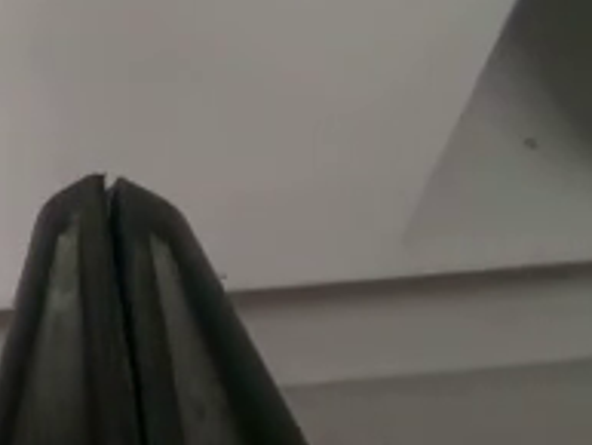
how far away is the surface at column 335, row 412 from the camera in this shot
52.5 cm

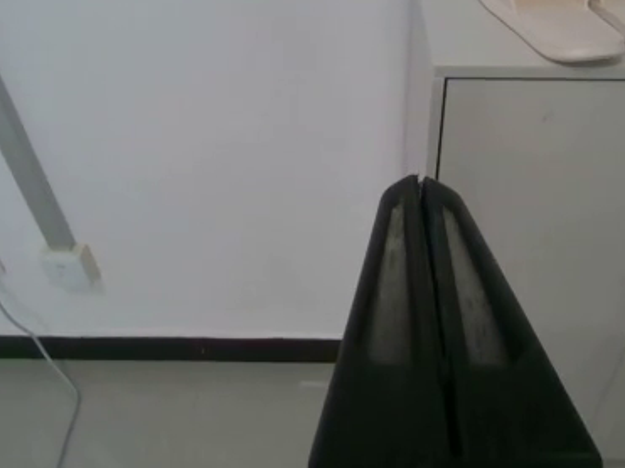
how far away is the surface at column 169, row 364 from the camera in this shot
86.8 cm

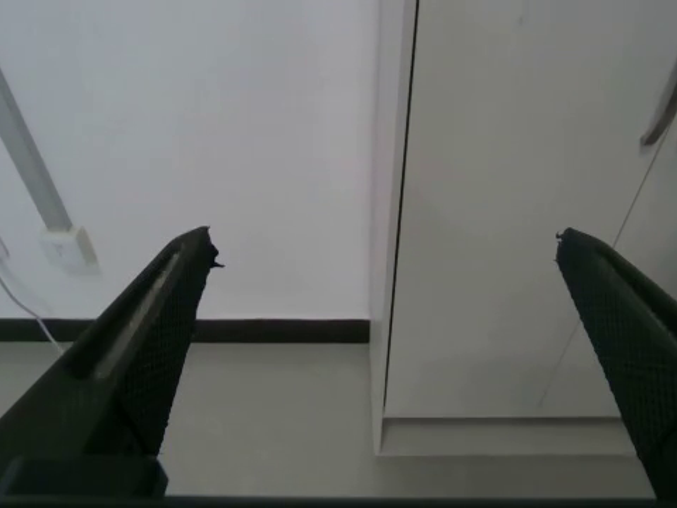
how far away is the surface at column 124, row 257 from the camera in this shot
66.5 cm

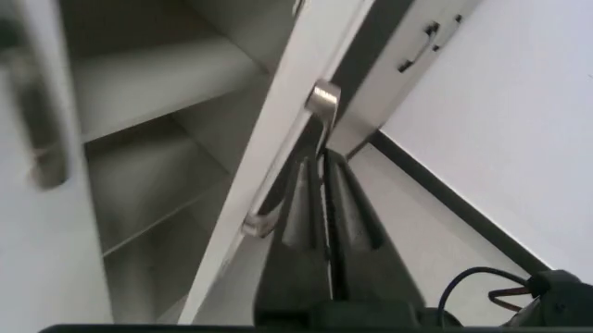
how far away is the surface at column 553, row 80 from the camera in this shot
89.8 cm

